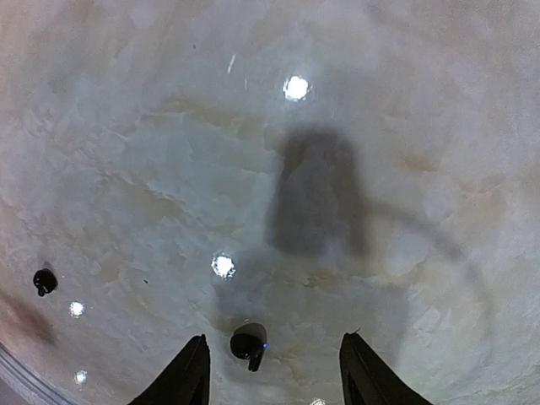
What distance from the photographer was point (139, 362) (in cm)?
17.3

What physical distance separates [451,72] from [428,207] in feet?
0.218

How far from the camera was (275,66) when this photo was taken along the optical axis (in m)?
0.118

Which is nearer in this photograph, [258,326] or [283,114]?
[283,114]

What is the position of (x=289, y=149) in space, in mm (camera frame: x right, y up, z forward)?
(8, 23, 126)

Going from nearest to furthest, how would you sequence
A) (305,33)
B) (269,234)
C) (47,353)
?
(305,33) → (269,234) → (47,353)

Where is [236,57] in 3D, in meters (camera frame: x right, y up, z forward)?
(-0.016, 0.065, 0.119)

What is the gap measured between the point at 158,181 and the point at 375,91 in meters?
0.112

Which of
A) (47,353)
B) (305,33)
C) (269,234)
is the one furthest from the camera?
(47,353)

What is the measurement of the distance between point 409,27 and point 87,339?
29.1 cm

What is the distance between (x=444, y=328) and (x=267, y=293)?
109 mm

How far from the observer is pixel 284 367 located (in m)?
0.157

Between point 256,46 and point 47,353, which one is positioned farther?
point 47,353

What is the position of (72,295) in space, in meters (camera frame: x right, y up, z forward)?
(-0.144, -0.068, 0.167)

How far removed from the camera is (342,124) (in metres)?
0.121

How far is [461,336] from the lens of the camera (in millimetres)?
139

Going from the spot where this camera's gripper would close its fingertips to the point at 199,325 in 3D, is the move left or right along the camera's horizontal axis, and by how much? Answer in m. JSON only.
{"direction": "left", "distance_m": 0.043}

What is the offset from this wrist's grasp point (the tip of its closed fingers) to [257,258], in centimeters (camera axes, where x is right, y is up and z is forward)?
(-0.8, 2.4, 4.8)

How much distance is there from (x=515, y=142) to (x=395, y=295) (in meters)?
0.105

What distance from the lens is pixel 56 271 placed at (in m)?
0.164

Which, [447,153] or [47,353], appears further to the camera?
[47,353]

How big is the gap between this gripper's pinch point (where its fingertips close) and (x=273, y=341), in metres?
0.065

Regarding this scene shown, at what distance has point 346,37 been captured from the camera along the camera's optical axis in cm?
11.1

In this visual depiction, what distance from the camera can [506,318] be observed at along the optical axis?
133 mm

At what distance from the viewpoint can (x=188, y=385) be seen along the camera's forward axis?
0.069 meters

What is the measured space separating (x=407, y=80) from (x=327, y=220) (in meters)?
0.075

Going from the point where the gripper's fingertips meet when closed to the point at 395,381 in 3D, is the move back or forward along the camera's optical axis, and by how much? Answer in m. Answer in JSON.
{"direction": "back", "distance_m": 0.033}
